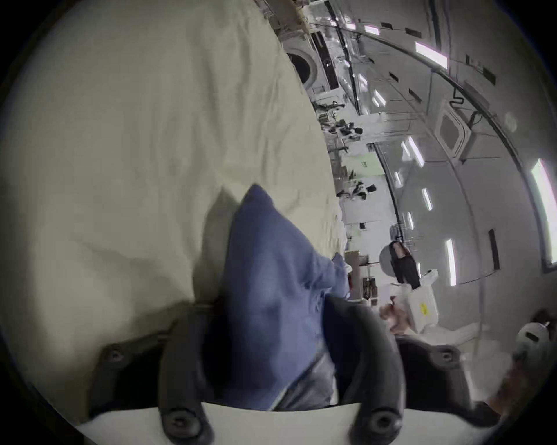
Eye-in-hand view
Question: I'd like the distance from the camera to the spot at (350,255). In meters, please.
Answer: Roughly 3.513 meters from the viewpoint.

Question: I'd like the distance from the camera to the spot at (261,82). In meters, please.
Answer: Roughly 0.165 meters from the viewpoint.

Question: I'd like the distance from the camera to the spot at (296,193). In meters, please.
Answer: Roughly 0.251 meters from the viewpoint.

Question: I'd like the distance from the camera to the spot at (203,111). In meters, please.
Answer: Roughly 0.082 meters from the viewpoint.

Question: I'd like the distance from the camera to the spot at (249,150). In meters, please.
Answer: Roughly 0.135 meters from the viewpoint.

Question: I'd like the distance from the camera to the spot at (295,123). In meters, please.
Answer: Roughly 0.295 meters from the viewpoint.

